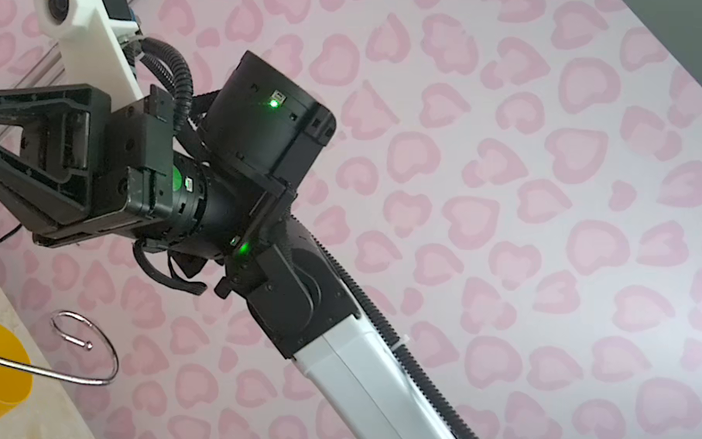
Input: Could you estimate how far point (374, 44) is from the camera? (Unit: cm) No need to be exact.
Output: 81 centimeters
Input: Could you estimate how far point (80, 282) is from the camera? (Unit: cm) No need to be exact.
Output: 78 centimeters
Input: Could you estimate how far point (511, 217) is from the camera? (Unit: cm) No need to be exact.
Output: 83 centimeters
